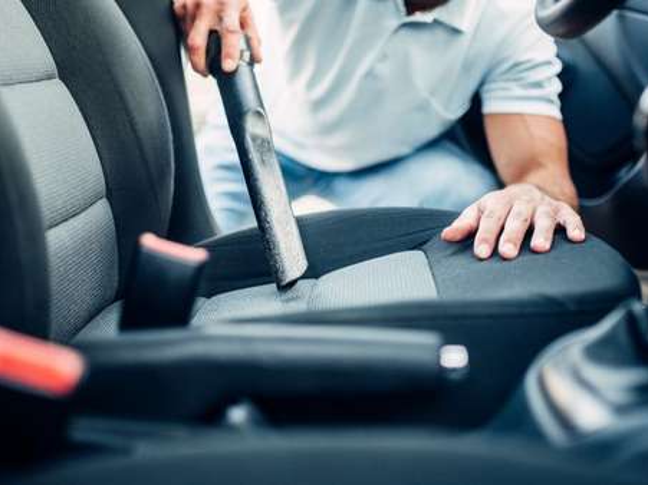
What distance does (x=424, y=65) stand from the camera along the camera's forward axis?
133 centimetres

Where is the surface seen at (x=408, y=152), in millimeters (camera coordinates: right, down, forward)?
(122, -129, 1348)

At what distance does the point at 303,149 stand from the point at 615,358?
3.09 feet

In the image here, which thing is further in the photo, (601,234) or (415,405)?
(601,234)

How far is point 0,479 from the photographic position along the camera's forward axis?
477 mm

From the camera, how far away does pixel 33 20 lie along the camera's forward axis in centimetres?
104

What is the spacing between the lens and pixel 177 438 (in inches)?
19.4

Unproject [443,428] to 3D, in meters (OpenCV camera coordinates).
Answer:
(0.09, 0.14, 0.69)

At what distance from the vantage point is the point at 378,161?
4.47ft

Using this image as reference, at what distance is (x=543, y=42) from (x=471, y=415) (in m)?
0.77

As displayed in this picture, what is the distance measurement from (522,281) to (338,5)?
0.70 meters

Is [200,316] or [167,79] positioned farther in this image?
[167,79]

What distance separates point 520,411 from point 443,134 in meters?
0.86

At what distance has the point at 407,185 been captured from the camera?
134 cm

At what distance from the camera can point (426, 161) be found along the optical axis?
1.34 metres

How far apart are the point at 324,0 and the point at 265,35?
0.45 feet

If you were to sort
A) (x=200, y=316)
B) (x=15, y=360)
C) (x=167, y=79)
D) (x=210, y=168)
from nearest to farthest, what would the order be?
(x=15, y=360)
(x=200, y=316)
(x=167, y=79)
(x=210, y=168)

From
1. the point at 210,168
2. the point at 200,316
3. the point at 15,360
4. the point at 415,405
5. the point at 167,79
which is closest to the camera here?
the point at 15,360

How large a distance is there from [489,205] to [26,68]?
496 millimetres

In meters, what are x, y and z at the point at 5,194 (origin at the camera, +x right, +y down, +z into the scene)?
(-0.22, -0.03, 0.66)

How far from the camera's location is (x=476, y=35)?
1293 mm

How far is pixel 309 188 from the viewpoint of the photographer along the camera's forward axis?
1440mm

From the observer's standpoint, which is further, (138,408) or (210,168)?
(210,168)
